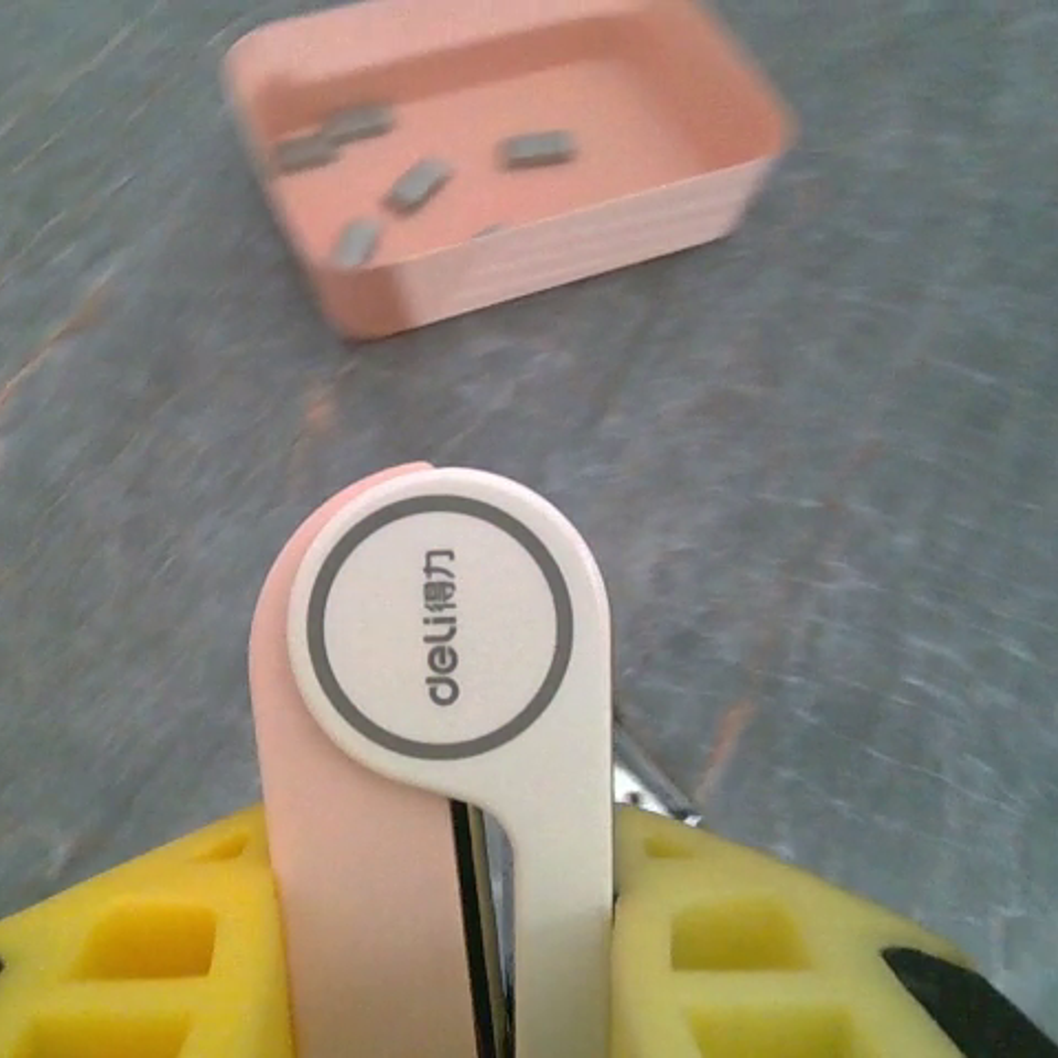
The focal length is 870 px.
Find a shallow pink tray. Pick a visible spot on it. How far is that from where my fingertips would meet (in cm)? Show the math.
Where the fingertips would meet: at (463, 851), depth ≈ 9.4 cm
Shallow pink tray: at (679, 126), depth ≈ 35.9 cm
Ahead = object depth − fingertip depth = 35.9 − 9.4 = 26.5 cm
Right of the fingertips ≈ 9.4 cm
Down from the fingertips ≈ -20.3 cm
Distance = √(ahead² + right² + down²) = √(26.5² + 9.4² + (-20.3)²) = 34.7 cm
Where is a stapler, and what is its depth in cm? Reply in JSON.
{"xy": [430, 644], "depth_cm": 6.8}
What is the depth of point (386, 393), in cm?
30.5
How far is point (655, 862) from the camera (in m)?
0.076
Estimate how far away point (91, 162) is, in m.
0.356
